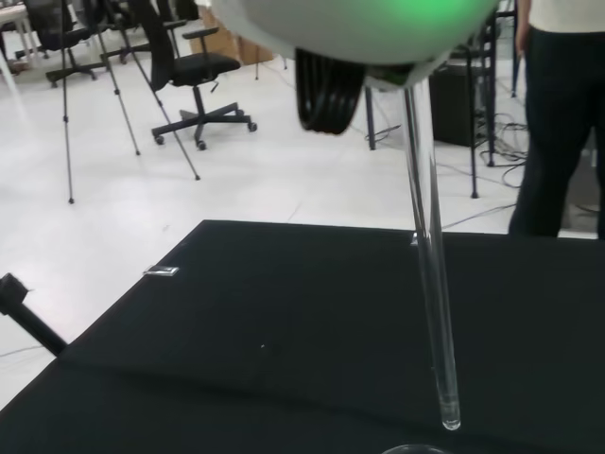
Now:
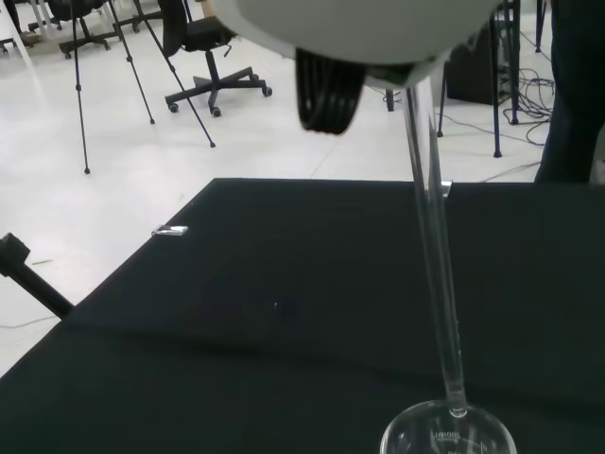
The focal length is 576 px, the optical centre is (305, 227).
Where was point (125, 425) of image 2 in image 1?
out of view
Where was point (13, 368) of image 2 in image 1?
[10, 404]
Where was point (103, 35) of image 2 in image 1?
[90, 65]
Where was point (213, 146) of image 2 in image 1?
[198, 179]
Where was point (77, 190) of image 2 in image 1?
[60, 220]
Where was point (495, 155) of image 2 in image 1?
[473, 196]
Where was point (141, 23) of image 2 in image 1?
[128, 55]
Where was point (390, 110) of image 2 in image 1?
[372, 149]
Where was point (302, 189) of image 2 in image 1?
[288, 233]
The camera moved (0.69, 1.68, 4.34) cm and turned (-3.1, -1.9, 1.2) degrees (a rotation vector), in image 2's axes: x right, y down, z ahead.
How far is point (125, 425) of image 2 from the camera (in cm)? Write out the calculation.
Match in image 1: out of view, so can't triangulate
Estimated depth ≈ 47.3 cm
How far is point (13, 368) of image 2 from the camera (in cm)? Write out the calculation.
Match in image 1: (10, 404)
Lens distortion: small
Without the rotation = (10, 404) rotated by (3.1, 1.9, -1.2) degrees = (41, 374)
Parallax in x = 41 - 13 = 28 px
Pixels from centre = 41 - 305 = -264 px
Depth = (focal length · move right - pixels from centre · move ahead) / parallax = (576 · 0.69 - (-264) · 4.34) / 28 = (397.44 - (-1145.76)) / 28 = 1543.2 / 28 = 55.1 cm
